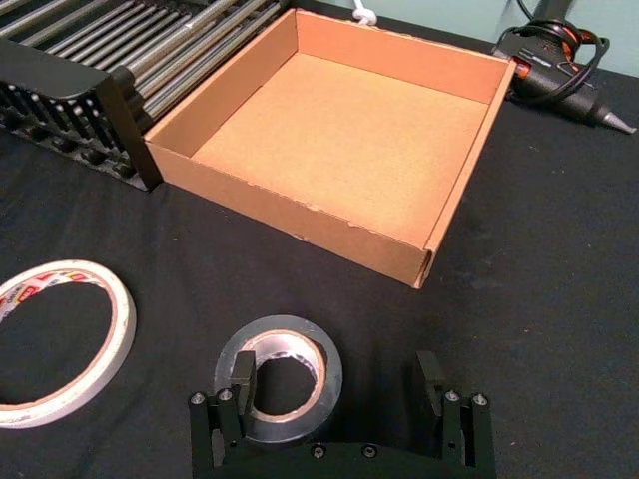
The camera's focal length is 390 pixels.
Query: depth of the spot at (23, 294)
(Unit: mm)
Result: 233 mm
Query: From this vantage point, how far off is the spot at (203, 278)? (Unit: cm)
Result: 24.1 cm
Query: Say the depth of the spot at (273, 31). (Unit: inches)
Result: 13.2 in
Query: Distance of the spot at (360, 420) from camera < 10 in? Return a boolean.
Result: True
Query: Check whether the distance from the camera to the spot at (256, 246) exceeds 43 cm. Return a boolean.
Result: False
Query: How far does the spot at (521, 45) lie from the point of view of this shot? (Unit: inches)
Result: 12.2 in
